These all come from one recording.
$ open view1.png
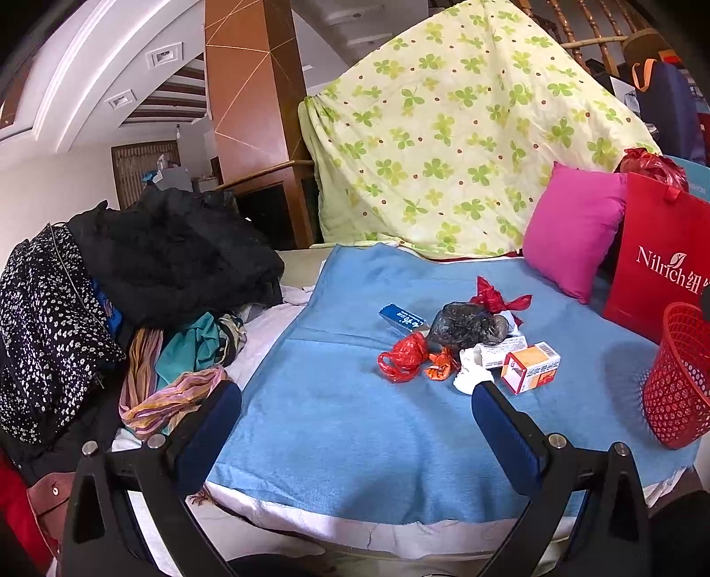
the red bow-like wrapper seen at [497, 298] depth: 0.438 m
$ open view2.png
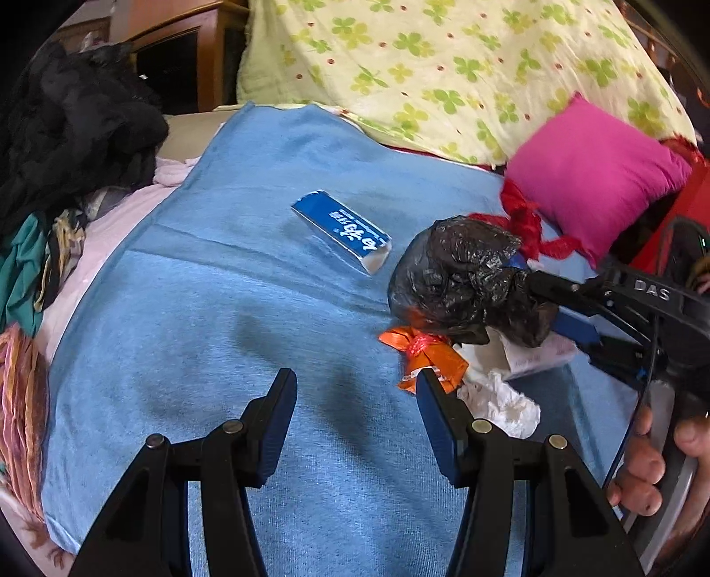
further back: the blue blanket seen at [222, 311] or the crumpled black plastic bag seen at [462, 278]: The blue blanket
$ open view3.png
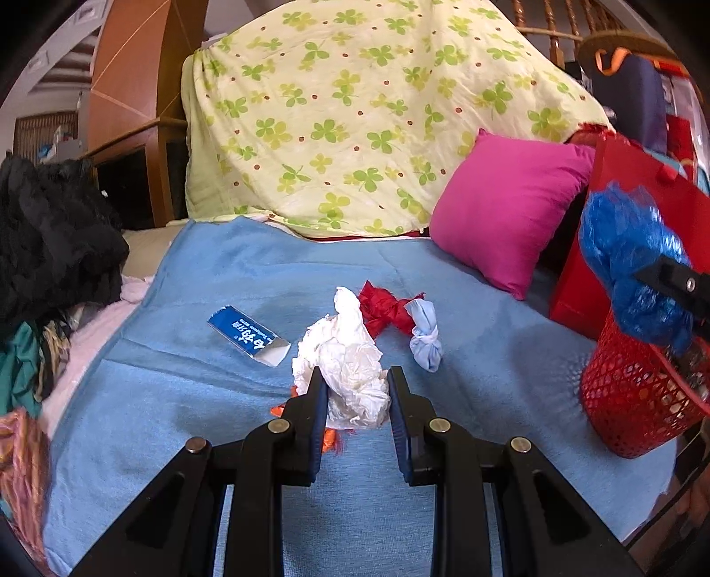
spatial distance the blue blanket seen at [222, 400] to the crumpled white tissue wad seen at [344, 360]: 0.219 m
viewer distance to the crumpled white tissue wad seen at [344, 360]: 0.117 m
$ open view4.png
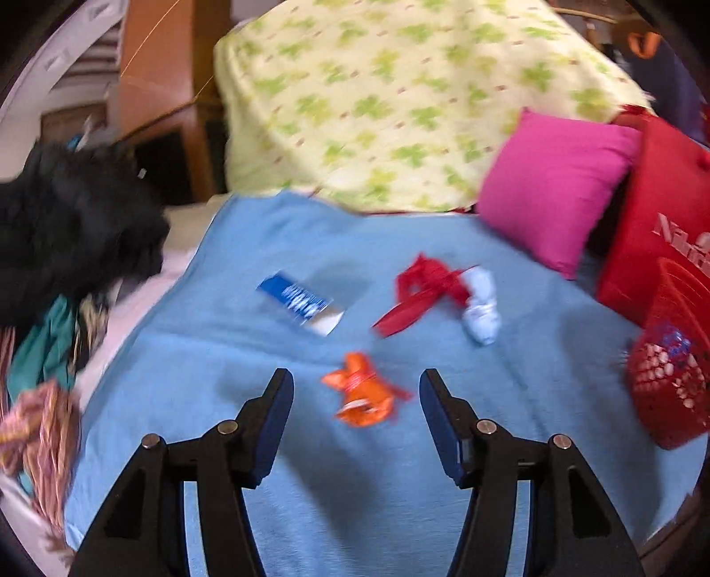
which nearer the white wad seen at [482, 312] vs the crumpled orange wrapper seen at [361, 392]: The crumpled orange wrapper
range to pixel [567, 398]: 0.200 m
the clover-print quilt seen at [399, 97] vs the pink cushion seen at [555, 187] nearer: The pink cushion
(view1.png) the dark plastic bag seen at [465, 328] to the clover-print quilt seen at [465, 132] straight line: 0.984 m
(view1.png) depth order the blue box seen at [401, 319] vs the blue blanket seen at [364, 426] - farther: The blue box
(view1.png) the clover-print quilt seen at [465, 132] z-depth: 0.925 m
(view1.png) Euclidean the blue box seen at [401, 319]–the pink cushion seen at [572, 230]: 0.507 m
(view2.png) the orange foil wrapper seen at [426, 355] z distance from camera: 0.188 m
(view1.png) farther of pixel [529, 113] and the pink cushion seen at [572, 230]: Pixel [529, 113]
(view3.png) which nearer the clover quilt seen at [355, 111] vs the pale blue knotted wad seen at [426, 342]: The pale blue knotted wad
